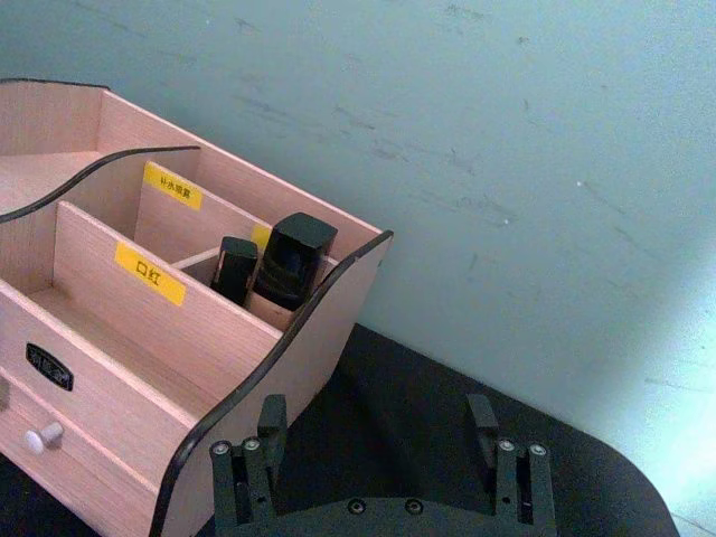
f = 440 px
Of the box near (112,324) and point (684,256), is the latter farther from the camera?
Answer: yes
